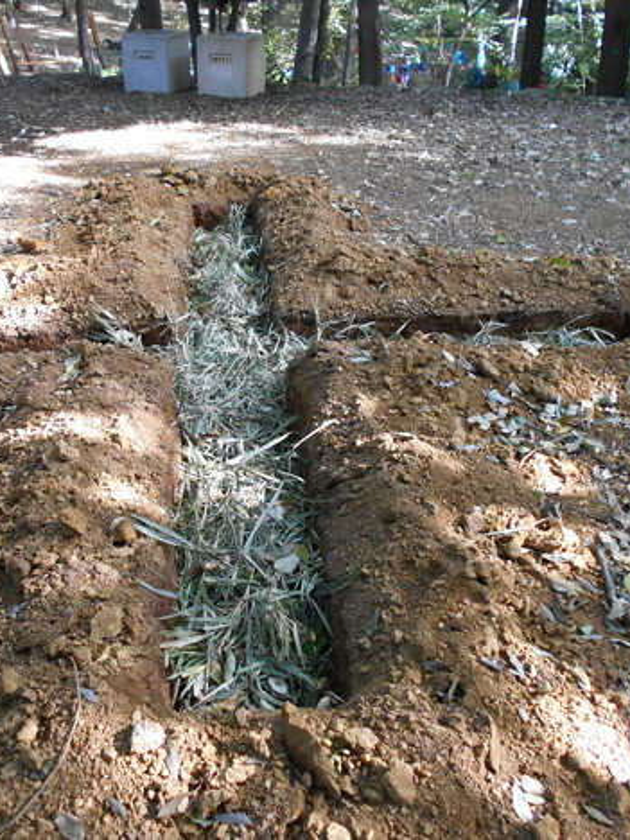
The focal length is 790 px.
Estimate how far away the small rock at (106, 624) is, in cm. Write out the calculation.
Opposite edges: (106, 606), (106, 641)
Physical size: about 9.2 cm
Size in the image = 641 - 606 = 35 px
Depth = focal length * physical size / size in the image = 790 * 9.2 / 35 = 207.7 cm
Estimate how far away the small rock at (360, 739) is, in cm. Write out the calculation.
Opposite edges: (343, 739), (378, 739)
Physical size: about 7.9 cm
Size in the image = 378 - 343 = 35 px
Depth = focal length * physical size / size in the image = 790 * 7.9 / 35 = 178.3 cm
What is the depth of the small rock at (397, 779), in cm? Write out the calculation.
Opposite edges: (399, 759), (399, 804)
Physical size: about 9.2 cm
Size in the image = 804 - 759 = 45 px
Depth = focal length * physical size / size in the image = 790 * 9.2 / 45 = 161.5 cm
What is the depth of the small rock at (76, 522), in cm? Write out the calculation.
Opposite edges: (58, 520), (88, 520)
Physical size: about 9.0 cm
Size in the image = 88 - 58 = 30 px
Depth = focal length * physical size / size in the image = 790 * 9.0 / 30 = 237.0 cm
